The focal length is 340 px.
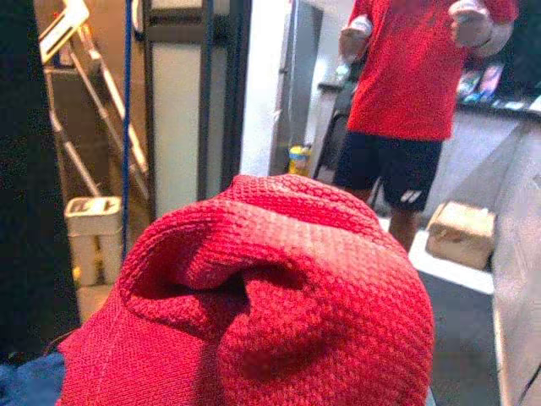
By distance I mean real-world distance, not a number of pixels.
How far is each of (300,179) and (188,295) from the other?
0.034m

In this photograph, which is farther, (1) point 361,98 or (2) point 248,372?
(1) point 361,98

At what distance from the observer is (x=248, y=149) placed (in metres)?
1.158

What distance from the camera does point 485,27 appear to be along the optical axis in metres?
0.886

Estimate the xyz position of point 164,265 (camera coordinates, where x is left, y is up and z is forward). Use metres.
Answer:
(0.022, -0.013, 0.069)

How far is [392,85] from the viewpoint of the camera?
1.065 m

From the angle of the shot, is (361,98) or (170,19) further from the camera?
(361,98)

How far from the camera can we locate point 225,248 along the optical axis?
6.1 cm

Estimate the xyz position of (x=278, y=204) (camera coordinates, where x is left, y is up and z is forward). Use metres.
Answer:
(-0.001, -0.001, 0.067)

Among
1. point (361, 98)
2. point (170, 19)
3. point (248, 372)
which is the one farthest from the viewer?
point (361, 98)

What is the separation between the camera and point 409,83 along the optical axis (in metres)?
1.040

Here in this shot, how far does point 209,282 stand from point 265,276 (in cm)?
1.2

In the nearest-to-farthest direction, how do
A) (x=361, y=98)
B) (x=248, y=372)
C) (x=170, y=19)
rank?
(x=248, y=372)
(x=170, y=19)
(x=361, y=98)

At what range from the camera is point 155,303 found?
7.2 centimetres

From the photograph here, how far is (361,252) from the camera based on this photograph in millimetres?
62

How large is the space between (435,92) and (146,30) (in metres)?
0.901

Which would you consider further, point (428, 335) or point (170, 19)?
point (170, 19)

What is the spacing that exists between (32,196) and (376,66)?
1.023 meters

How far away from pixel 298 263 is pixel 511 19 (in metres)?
1.269

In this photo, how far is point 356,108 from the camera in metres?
1.160

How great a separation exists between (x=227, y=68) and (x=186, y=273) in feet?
3.291

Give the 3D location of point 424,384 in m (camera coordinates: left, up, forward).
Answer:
(-0.029, -0.035, 0.064)

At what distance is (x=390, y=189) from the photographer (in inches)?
45.80
